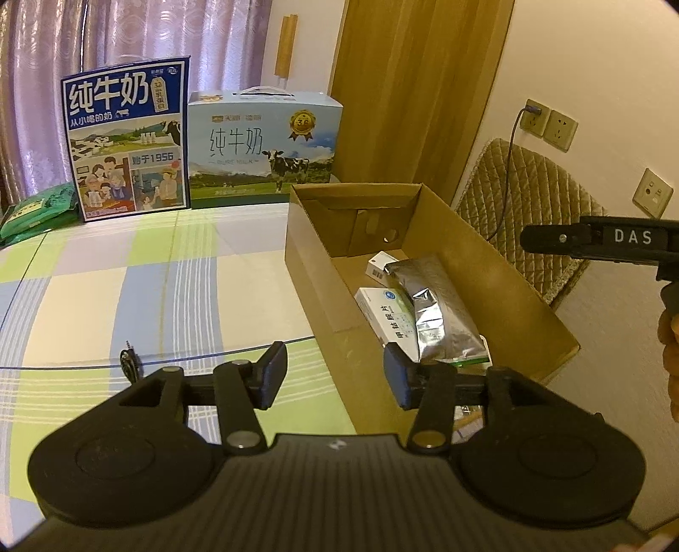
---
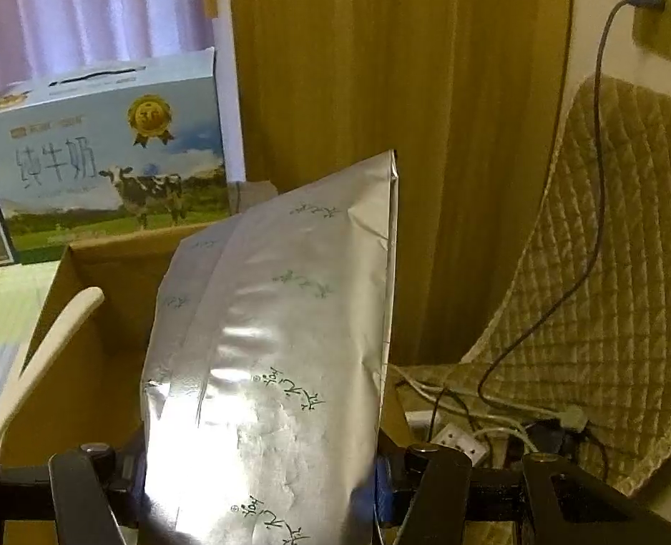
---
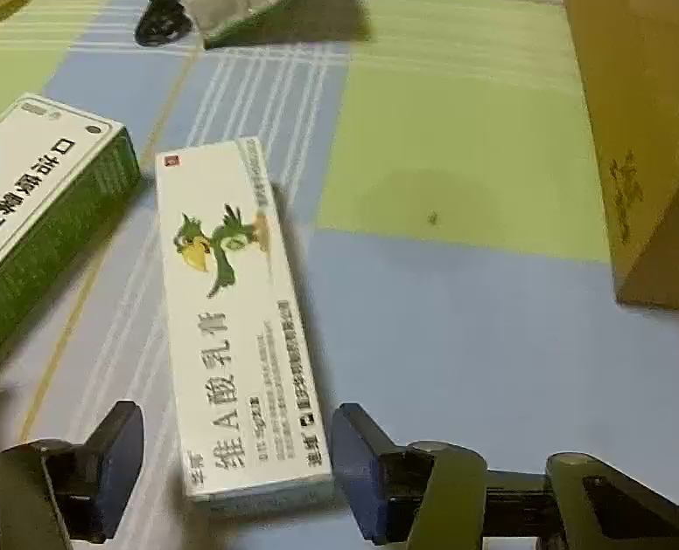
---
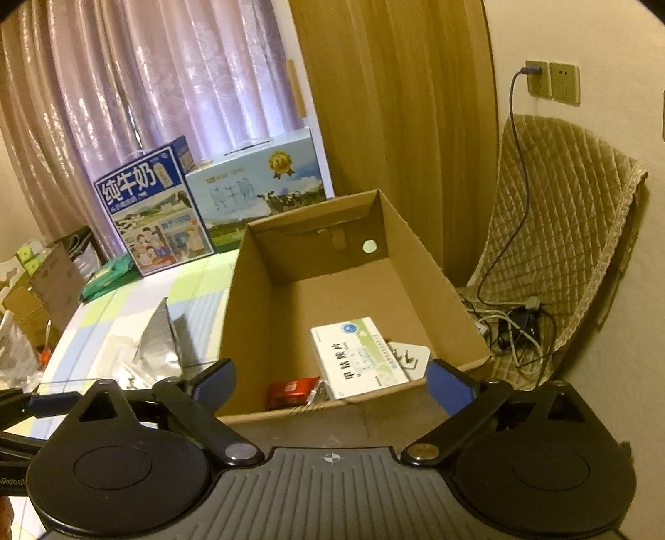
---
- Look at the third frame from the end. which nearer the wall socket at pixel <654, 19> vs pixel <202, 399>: pixel <202, 399>
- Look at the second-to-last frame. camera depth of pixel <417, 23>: 31.7 centimeters
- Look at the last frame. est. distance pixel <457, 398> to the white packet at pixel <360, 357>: 22.2 centimeters
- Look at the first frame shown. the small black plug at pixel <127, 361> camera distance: 29.0 centimeters
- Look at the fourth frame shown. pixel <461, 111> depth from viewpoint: 68.7 centimeters
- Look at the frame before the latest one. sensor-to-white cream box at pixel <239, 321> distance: 16.6 centimeters
